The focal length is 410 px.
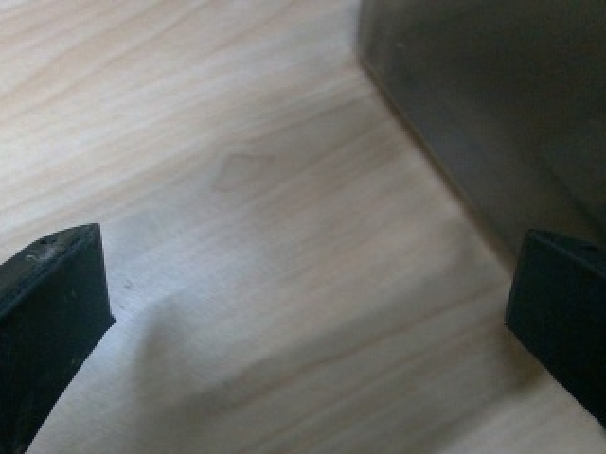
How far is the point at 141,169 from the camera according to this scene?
0.127 meters

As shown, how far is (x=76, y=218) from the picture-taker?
11.9cm

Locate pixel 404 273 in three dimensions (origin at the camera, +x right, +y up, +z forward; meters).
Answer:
(0.029, -0.014, 0.123)

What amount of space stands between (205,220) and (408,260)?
62mm

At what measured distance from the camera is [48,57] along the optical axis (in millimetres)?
140

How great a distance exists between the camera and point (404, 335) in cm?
11.6

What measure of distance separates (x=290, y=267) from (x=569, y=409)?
82 mm

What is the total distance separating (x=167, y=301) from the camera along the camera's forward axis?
0.370 ft

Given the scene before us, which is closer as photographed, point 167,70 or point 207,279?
point 207,279

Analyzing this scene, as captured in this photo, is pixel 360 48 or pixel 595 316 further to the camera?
pixel 360 48

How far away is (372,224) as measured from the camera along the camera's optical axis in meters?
0.127

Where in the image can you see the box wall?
(531, 104)

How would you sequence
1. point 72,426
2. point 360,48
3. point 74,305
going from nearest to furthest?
point 74,305
point 72,426
point 360,48

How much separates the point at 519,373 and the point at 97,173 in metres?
0.136

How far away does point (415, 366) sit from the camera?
0.113 meters

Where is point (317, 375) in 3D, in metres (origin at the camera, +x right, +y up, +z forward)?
(0.004, -0.040, 0.110)

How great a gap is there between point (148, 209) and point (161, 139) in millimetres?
25

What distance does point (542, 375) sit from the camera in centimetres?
11.6
